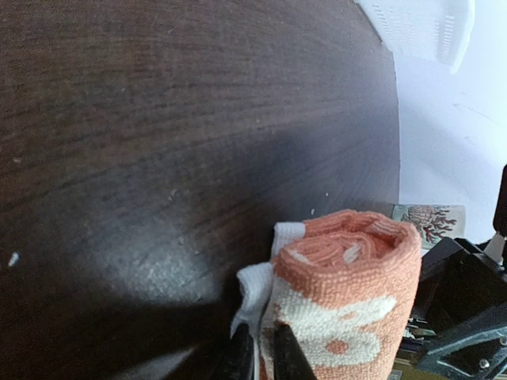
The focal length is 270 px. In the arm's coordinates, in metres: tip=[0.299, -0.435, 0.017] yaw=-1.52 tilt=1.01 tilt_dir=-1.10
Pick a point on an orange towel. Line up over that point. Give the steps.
Orange towel: pixel (345, 280)
Where the gripper would land: (263, 336)
Gap right in the image ≈ 0.007 m
Gap up in the image ≈ 0.027 m
Image right, in the arm's axes = (cos(yaw), sin(yaw)) = (cos(-1.52), sin(-1.52)) = (0.051, -0.999)
Image up, in the arm's axes = (-sin(yaw), cos(yaw)) = (0.999, 0.051)
Move = gap right × image right + gap up × image up = 0.007 × (0.051, -0.999) + 0.027 × (0.999, 0.051) = (0.027, -0.006) m
New position = tip + move = (0.299, -0.435) + (0.027, -0.006) = (0.326, -0.441) m
Length of the move = √(0.027² + (-0.006)²) = 0.028 m
Lined up before moving (within 0.02 m)? 0.028 ≥ 0.02, so no
